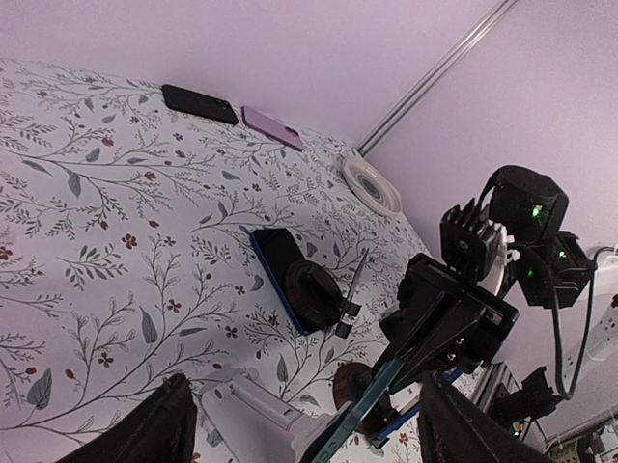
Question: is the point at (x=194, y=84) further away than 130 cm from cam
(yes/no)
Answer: no

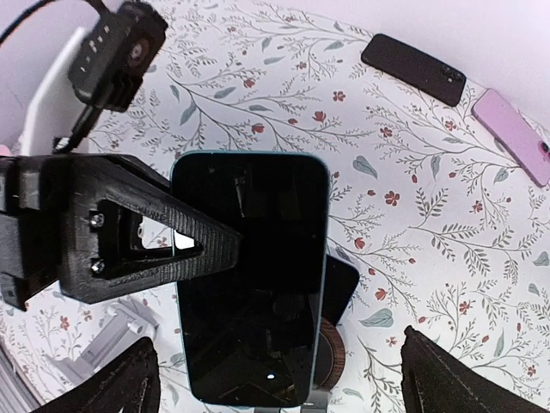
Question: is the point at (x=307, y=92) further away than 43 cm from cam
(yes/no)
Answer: no

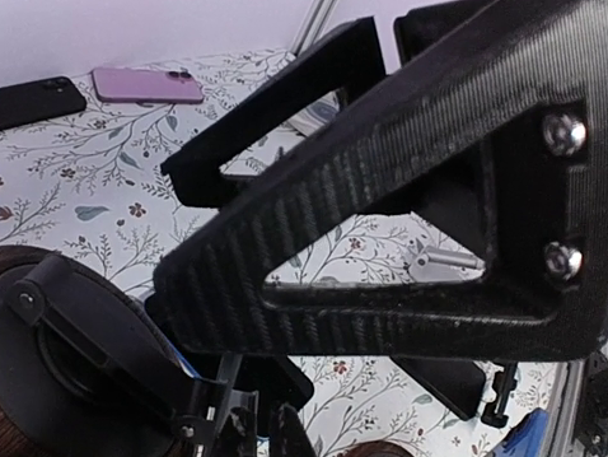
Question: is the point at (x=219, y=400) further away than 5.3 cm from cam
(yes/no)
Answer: yes

